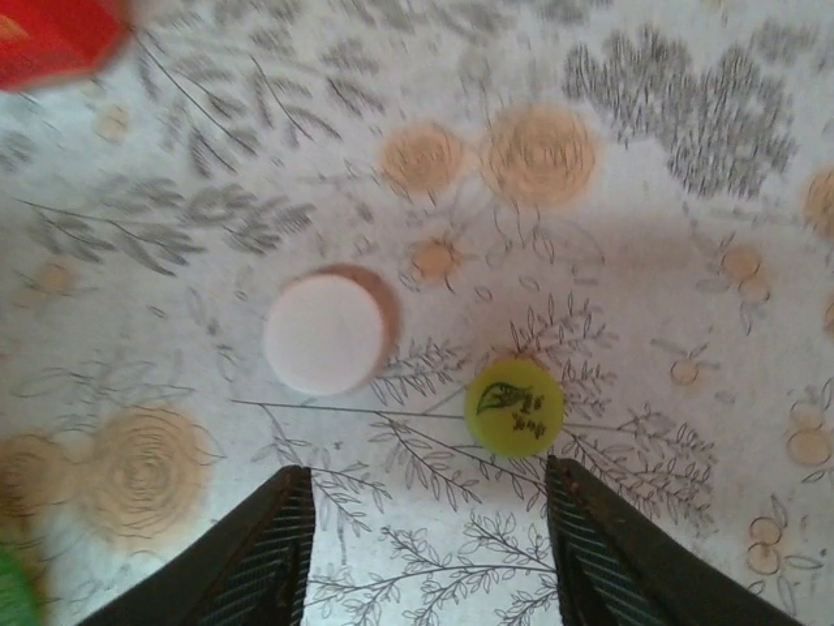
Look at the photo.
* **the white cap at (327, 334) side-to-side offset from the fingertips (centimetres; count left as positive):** 3.1
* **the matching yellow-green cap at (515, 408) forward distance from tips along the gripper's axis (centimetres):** 5.2
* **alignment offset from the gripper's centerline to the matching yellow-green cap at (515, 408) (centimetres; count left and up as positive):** (-2.7, -2.1)
